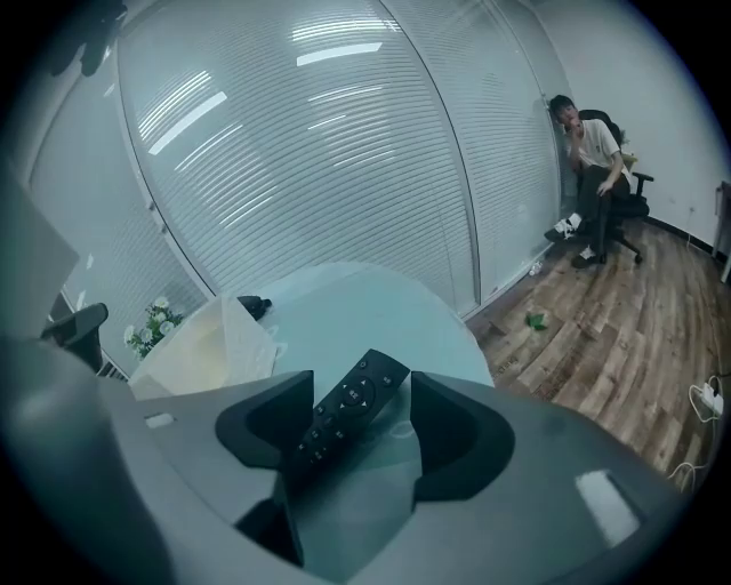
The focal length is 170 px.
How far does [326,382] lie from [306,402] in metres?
0.077

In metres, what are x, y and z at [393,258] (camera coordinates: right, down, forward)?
(0.110, -0.121, 0.664)

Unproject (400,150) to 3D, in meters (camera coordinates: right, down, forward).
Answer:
(0.119, -0.475, 0.489)

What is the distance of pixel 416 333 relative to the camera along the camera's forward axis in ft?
0.504

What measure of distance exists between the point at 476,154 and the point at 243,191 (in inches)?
35.25

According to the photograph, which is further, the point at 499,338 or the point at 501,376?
the point at 499,338

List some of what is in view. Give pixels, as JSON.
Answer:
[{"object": "remote control", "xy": [348, 405]}]

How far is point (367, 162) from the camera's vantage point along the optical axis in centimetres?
48.6

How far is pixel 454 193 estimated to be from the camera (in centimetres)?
60.6

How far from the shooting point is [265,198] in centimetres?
45.5

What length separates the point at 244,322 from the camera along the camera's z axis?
0.586 feet

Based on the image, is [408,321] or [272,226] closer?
[408,321]

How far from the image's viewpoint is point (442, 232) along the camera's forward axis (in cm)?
67.2

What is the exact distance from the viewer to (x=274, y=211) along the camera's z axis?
1.579 feet

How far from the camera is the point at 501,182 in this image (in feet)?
2.061

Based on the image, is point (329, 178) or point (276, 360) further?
point (329, 178)

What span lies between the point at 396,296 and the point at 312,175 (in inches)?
19.12

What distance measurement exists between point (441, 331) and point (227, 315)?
0.707ft
